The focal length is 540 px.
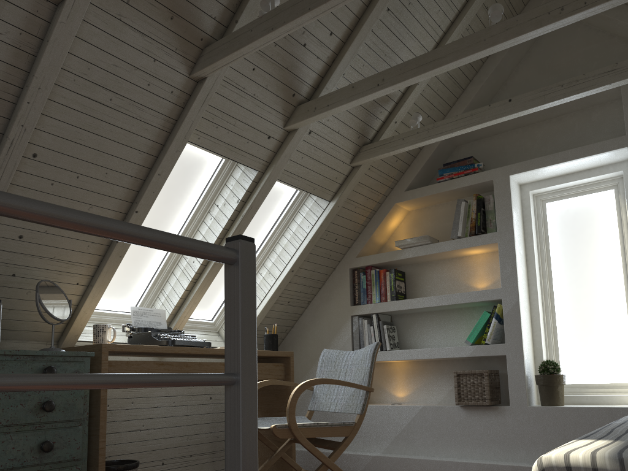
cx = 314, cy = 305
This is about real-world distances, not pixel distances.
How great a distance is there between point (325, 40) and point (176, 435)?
2343 millimetres

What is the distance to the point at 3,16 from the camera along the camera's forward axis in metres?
1.72

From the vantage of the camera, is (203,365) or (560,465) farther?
(203,365)

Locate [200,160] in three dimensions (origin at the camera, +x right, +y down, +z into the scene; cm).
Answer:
(-60, -77, 286)

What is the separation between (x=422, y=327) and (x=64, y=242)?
7.33 feet

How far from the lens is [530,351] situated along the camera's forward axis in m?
3.11

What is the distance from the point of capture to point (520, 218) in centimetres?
322

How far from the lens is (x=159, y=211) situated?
292 centimetres

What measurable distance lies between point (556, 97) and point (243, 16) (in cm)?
146

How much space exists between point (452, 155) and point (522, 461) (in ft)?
6.46

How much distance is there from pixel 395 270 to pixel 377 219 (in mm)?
378

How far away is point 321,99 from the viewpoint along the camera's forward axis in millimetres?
2568

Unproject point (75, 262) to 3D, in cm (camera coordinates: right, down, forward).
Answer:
(-110, -20, 250)

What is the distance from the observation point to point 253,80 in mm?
2419

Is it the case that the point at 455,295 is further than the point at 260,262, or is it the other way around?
the point at 260,262

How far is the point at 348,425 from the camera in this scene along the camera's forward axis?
7.60ft

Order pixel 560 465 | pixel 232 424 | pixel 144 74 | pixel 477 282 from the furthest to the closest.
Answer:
pixel 477 282
pixel 144 74
pixel 560 465
pixel 232 424

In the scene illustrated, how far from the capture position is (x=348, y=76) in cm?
273

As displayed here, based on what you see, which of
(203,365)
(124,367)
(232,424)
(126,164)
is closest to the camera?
(232,424)

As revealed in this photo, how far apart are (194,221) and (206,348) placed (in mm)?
727

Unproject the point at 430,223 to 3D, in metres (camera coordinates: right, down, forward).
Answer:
(0.78, -0.55, 3.64)

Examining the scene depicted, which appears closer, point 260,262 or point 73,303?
point 73,303

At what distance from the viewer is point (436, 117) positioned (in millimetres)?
3369
